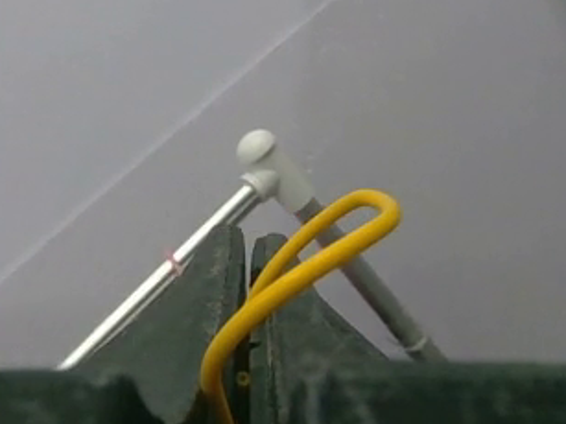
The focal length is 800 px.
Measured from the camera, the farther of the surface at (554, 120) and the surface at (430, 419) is the surface at (554, 120).
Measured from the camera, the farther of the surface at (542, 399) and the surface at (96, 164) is the surface at (96, 164).
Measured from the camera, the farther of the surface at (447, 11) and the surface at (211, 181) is the surface at (447, 11).
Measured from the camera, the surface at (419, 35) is 0.91 m away.
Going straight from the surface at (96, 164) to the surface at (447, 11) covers 0.45 m.
